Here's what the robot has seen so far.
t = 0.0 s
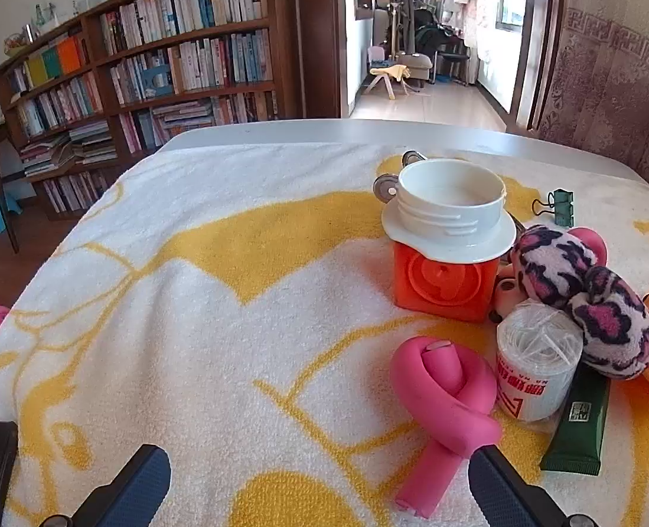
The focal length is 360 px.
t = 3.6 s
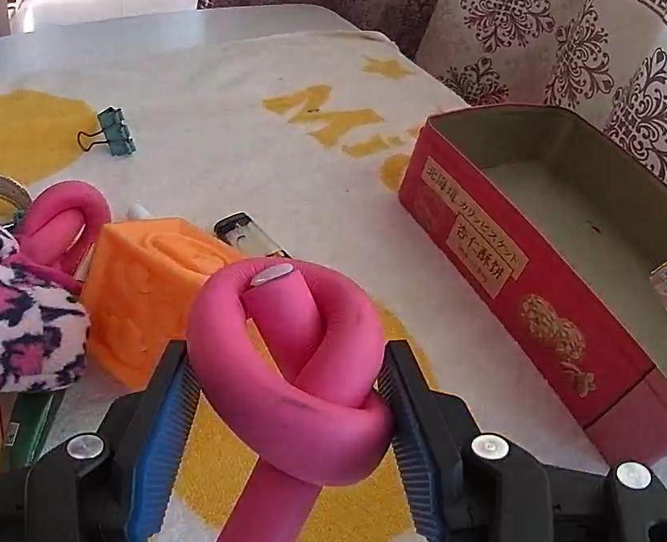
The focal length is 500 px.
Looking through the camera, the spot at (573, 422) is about 23.1 centimeters away.
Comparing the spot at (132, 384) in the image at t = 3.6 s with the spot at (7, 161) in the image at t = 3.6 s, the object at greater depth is the spot at (7, 161) in the image at t = 3.6 s.
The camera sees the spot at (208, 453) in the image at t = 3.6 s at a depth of 18.9 centimeters.
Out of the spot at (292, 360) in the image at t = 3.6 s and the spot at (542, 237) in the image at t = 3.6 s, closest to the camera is the spot at (292, 360) in the image at t = 3.6 s.
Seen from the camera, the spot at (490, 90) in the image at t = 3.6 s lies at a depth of 62.6 centimeters.
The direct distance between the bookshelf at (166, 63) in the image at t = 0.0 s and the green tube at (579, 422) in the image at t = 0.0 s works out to 158.3 centimeters.
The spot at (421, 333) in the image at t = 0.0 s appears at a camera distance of 18.1 centimeters.
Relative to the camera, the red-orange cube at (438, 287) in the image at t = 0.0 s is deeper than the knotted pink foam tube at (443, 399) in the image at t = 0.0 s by 5.8 centimeters.
